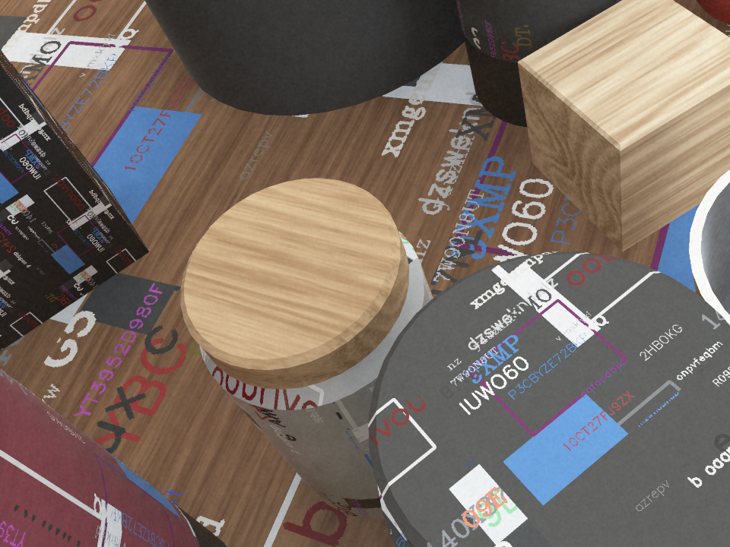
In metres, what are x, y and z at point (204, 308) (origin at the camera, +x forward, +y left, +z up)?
(0.226, 0.044, -0.010)

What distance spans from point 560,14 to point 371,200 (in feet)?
0.498

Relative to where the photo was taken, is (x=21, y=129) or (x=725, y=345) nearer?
(x=725, y=345)

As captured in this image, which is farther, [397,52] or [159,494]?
[397,52]

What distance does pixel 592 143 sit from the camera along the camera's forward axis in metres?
0.305

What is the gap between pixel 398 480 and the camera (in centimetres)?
14.5

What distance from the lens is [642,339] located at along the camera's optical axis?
14.7 centimetres

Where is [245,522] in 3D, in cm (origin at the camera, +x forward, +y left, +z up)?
(31.3, 4.5, -9.4)

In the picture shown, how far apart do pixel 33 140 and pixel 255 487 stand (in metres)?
0.166

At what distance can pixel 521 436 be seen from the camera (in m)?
0.143

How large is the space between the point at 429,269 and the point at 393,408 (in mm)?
208

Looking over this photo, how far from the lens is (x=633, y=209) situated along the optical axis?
31.8 cm

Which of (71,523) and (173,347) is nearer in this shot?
(71,523)

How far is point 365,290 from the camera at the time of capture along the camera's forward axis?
8.48 inches

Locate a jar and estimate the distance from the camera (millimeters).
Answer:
(306, 323), 214 millimeters

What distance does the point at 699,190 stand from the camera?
0.332 meters

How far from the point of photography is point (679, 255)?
1.081 feet

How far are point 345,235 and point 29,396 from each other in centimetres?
9.1
